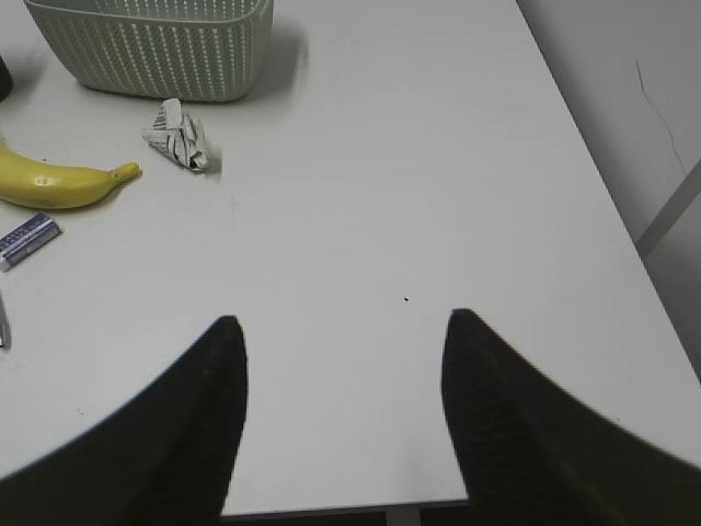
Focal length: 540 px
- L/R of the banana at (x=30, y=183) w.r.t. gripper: Left.
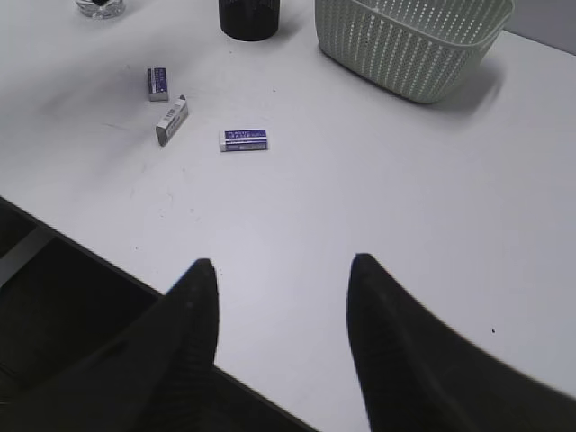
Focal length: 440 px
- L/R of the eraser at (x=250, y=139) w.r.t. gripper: Left.
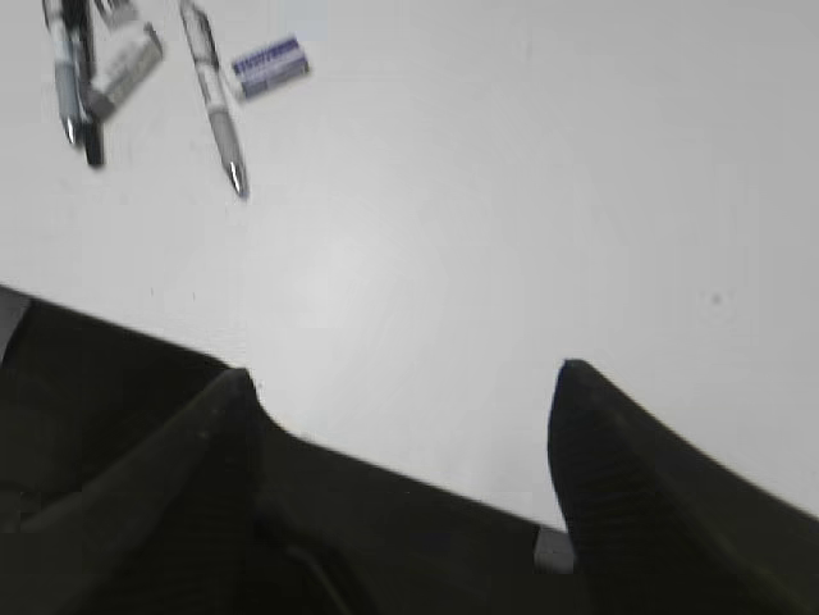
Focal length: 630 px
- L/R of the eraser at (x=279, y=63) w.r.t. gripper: Left.
